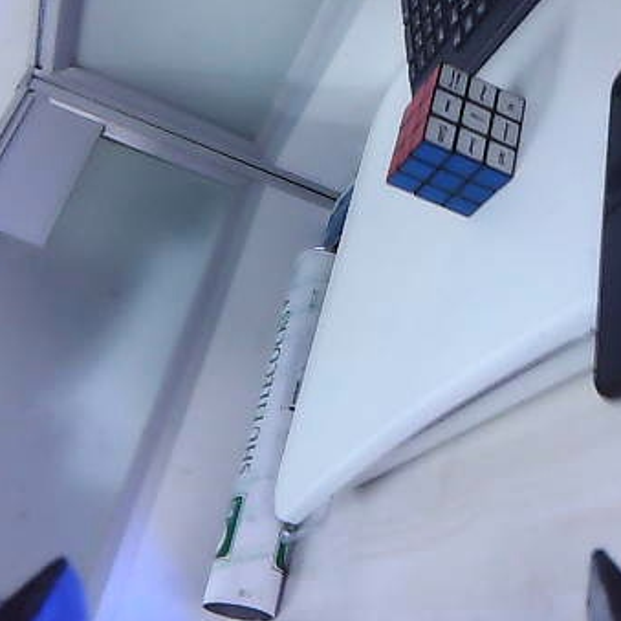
What's the lateral misalignment of the cube relative to the jaws? Round it.
Answer:
right: 0.02 m
Forward gap along the gripper's axis between gripper tips and the cube? Round it.
Answer:
0.36 m
